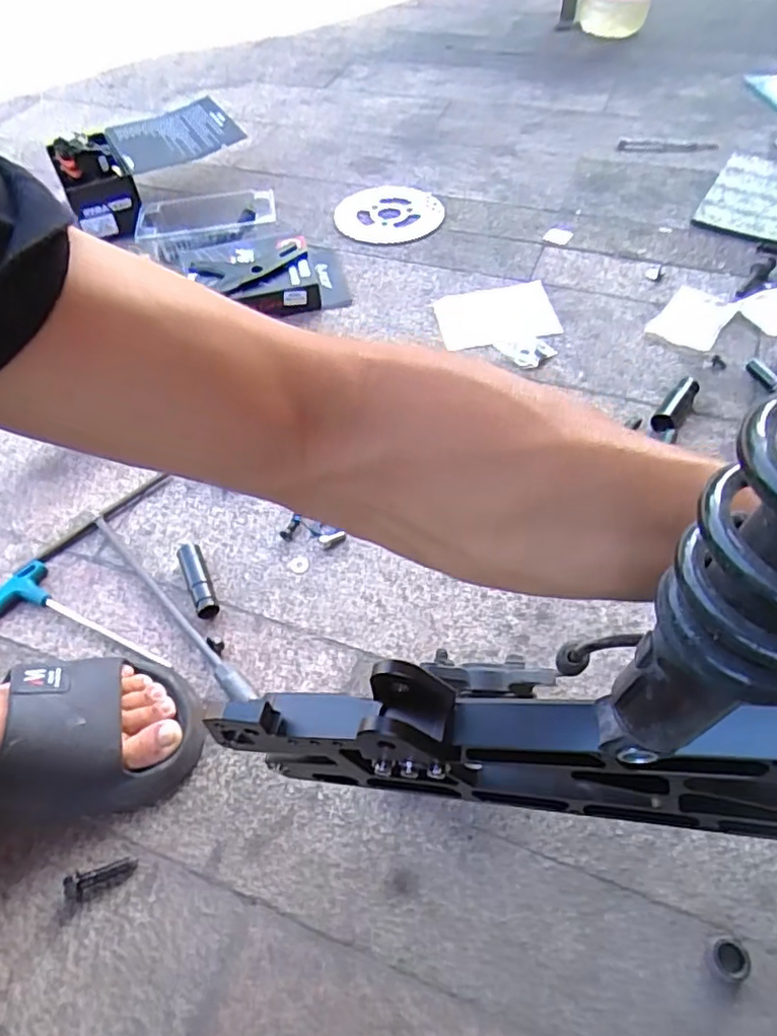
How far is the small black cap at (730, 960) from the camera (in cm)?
39.7
